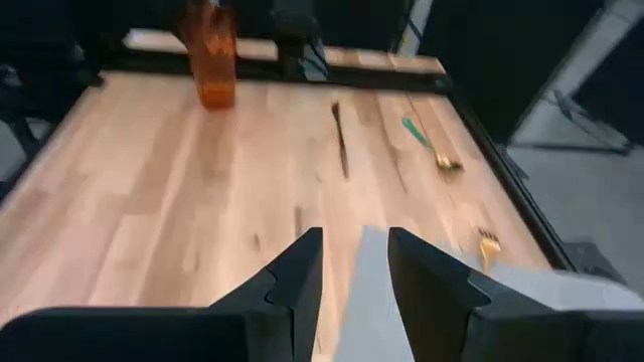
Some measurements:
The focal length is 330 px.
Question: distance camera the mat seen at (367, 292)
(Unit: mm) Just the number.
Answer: 395

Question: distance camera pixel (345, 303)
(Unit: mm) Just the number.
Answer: 381

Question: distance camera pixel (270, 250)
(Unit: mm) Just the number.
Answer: 414

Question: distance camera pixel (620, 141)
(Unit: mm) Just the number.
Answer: 2274

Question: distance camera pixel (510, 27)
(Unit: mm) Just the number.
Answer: 1460

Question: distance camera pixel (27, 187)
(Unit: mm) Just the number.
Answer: 428

